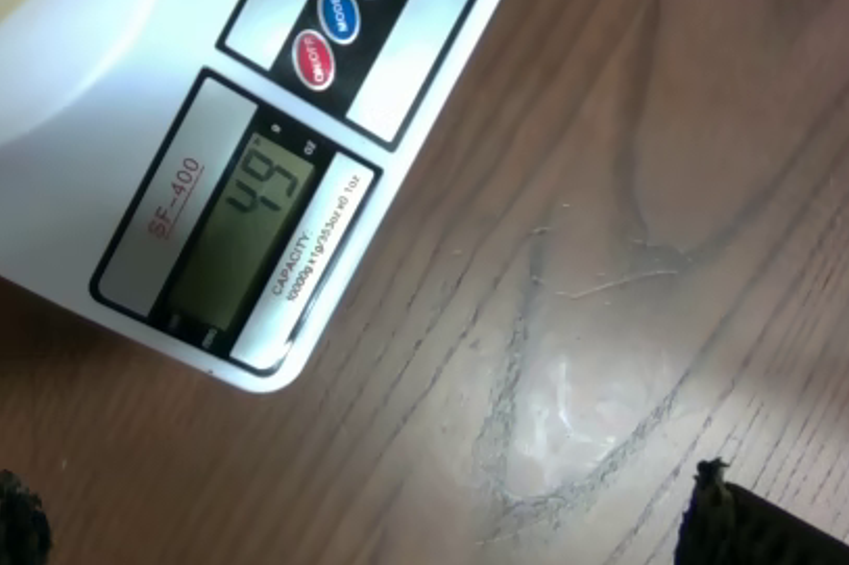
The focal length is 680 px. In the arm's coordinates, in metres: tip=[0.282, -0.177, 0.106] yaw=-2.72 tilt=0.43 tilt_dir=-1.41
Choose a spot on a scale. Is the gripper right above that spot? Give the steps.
Scale: at (180, 209)
Spot straight below the gripper: (320, 374)
Gap right in the picture ≈ -0.038 m
Gap up in the picture ≈ 0.049 m
Picture right, in the arm's axes = (cos(yaw), sin(yaw)) = (cos(-2.72), sin(-2.72)) = (-0.912, -0.409)
Picture up, in the arm's axes = (-sin(yaw), cos(yaw)) = (0.409, -0.912)
Move = gap right × picture right + gap up × picture up = -0.038 × (-0.912, -0.409) + 0.049 × (0.409, -0.912) = (0.055, -0.029) m
New position = tip + move = (0.282, -0.177) + (0.055, -0.029) = (0.337, -0.206) m
Distance to move = √(0.055² + (-0.029)²) = 0.062 m
Lined up (within 0.02 m)? 0.062 ≥ 0.02, so no
